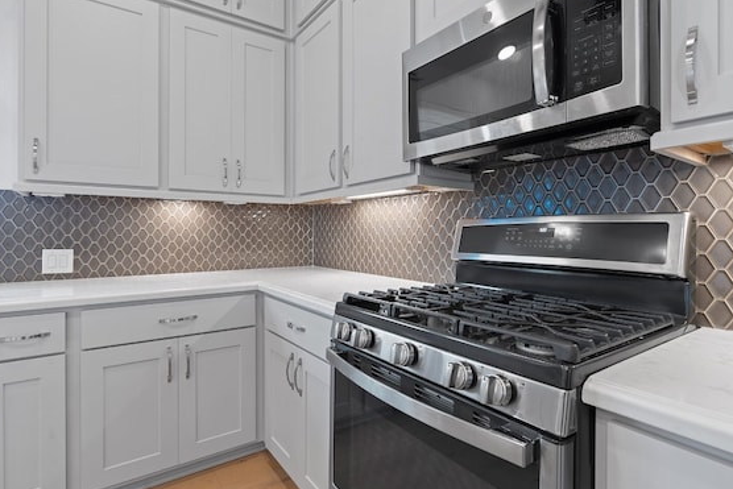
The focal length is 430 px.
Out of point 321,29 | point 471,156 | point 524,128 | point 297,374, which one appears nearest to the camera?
point 524,128

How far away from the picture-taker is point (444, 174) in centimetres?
175

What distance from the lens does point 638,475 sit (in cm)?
73

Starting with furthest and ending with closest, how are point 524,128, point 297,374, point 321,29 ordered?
point 321,29 → point 297,374 → point 524,128

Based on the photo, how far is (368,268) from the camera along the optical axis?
2.48 metres

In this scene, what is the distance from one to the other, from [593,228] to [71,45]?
2316mm

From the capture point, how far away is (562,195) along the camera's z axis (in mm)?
1500

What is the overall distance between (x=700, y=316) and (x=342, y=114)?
1620 millimetres

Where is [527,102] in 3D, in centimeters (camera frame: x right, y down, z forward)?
(45, -40, 121)

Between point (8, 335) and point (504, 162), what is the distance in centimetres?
199

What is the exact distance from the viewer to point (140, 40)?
213cm

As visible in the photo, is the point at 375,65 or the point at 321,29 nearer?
the point at 375,65

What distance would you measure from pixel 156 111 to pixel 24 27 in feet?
1.94

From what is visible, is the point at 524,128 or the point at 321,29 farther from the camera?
the point at 321,29

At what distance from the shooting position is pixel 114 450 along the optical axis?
1.85 metres

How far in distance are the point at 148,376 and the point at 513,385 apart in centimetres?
170

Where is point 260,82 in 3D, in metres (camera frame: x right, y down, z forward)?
(-0.62, -0.94, 2.50)

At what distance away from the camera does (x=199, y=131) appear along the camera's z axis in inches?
90.9

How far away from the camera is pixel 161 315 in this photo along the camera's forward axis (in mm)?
1948

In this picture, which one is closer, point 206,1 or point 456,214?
point 456,214

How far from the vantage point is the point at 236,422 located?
7.06ft

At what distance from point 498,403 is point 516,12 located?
41.4 inches

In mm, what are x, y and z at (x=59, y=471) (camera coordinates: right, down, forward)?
(-1233, 912, 1725)
